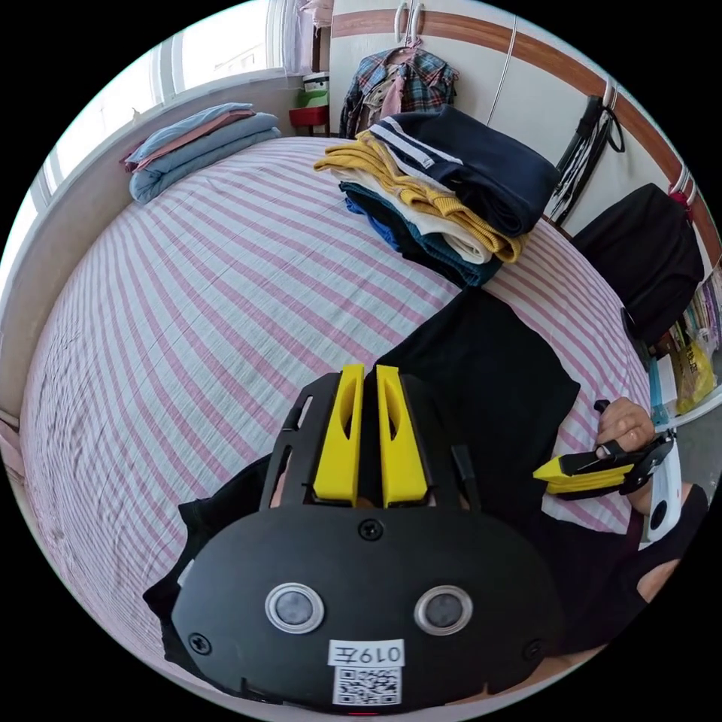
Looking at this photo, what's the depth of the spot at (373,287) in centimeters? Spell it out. Twenty-three centimetres.
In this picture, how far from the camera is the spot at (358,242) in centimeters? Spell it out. Twenty-six centimetres.
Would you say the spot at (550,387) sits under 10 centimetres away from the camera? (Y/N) N.
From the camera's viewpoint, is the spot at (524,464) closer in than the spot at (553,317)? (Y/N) Y.
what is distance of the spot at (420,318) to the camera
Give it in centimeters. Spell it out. Twenty-two centimetres.
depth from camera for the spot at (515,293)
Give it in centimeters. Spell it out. Twenty-five centimetres.
